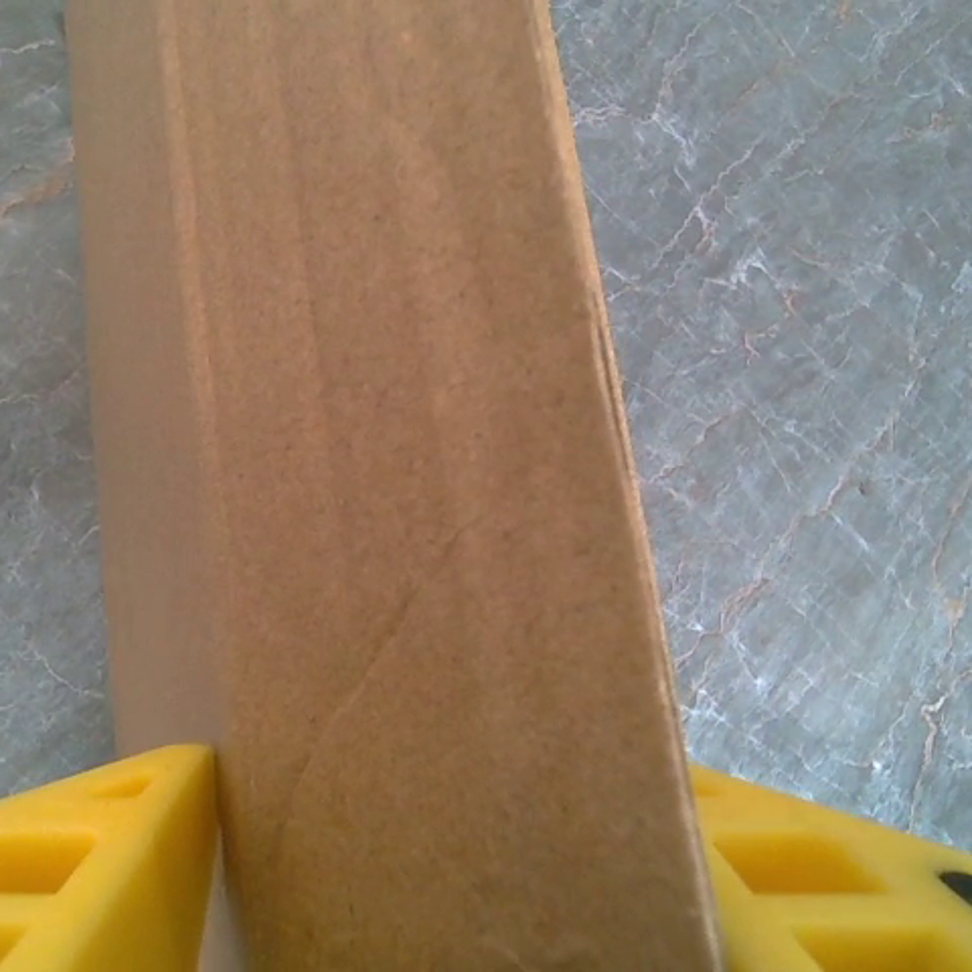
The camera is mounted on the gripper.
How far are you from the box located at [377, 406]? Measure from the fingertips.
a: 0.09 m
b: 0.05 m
b
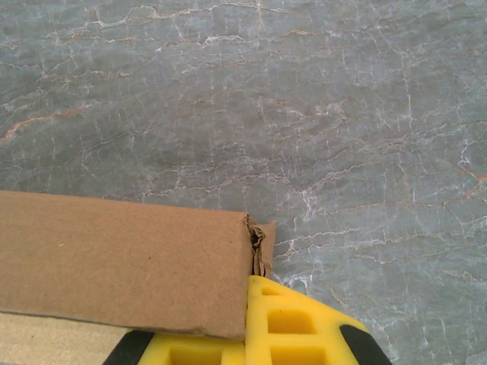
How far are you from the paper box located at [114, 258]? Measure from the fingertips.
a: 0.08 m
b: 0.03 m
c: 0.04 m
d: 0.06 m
c
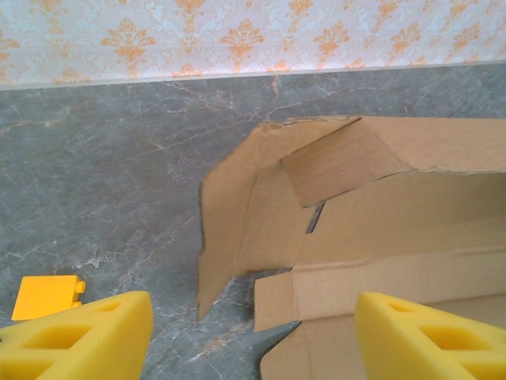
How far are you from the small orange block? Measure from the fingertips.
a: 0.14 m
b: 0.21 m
b
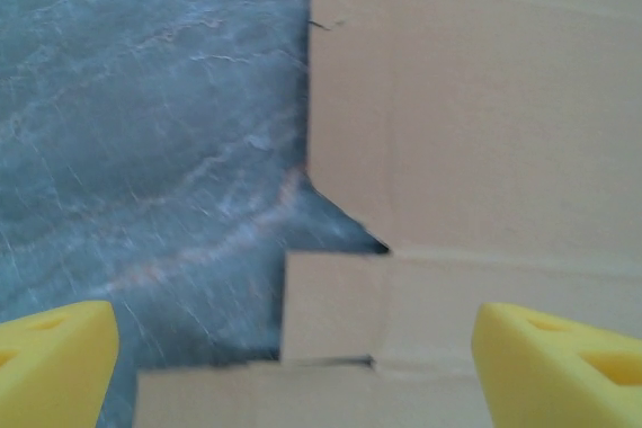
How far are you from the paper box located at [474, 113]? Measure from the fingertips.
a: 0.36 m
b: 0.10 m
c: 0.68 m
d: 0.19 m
d
